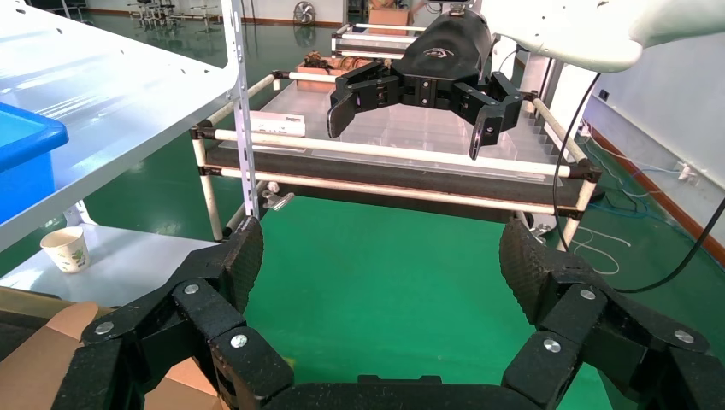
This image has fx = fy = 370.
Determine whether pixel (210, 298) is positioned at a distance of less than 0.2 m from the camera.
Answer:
yes
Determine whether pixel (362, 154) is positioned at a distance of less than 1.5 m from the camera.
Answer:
yes
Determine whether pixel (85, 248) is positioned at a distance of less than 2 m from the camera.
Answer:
yes
